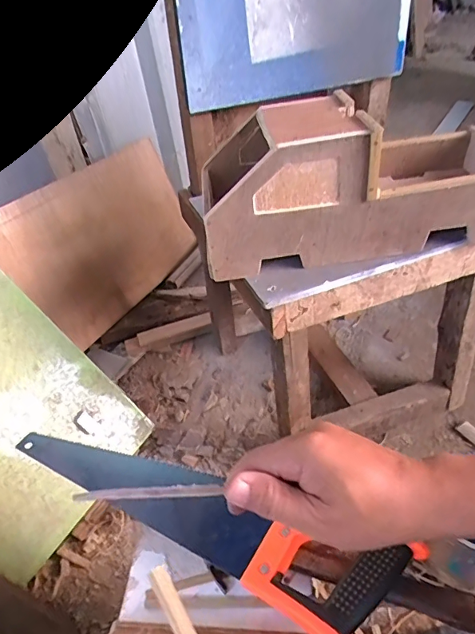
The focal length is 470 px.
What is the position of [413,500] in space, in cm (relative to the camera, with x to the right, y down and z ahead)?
(10.0, 10.5, 25.8)

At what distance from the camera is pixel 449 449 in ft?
2.72

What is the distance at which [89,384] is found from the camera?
783 mm

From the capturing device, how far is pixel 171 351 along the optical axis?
1.08 m

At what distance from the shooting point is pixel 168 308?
1.12 meters

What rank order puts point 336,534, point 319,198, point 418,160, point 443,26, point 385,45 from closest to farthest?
1. point 336,534
2. point 319,198
3. point 418,160
4. point 385,45
5. point 443,26

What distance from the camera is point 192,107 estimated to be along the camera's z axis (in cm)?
71.6

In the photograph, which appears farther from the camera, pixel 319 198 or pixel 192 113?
pixel 192 113

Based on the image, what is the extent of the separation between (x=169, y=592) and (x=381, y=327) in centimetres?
90.4

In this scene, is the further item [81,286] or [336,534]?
[81,286]

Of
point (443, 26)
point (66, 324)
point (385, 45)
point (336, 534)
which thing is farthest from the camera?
point (443, 26)

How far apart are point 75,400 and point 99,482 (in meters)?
0.30

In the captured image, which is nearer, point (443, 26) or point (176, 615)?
point (176, 615)

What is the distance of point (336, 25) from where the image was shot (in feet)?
2.34

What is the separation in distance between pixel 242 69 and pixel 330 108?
0.651 feet

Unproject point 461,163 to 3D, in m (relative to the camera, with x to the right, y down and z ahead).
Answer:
(0.326, -0.223, 0.687)

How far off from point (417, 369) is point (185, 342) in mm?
515

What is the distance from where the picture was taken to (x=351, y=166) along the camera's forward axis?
20.82 inches

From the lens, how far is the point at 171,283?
124.2 centimetres

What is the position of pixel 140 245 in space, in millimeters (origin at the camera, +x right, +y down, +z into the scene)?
(-245, -178, 1187)

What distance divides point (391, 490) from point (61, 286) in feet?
3.01

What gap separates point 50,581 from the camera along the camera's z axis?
717 mm

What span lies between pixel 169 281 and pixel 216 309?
0.916 ft
